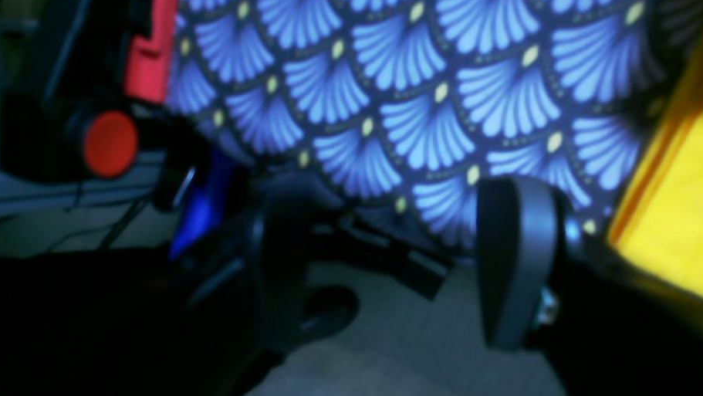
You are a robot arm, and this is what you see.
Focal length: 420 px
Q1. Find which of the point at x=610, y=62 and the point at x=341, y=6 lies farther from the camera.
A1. The point at x=341, y=6

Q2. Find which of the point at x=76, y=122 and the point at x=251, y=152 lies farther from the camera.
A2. The point at x=251, y=152

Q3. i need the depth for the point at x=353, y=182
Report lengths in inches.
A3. 5.8 inches

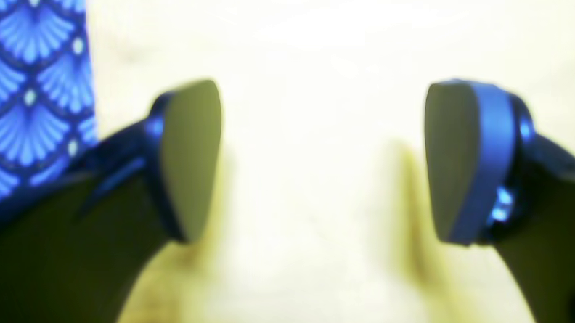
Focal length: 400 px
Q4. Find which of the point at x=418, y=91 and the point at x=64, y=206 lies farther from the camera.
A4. The point at x=418, y=91

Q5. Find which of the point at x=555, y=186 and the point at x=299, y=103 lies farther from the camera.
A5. The point at x=299, y=103

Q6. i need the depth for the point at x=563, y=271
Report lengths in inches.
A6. 2.7 inches

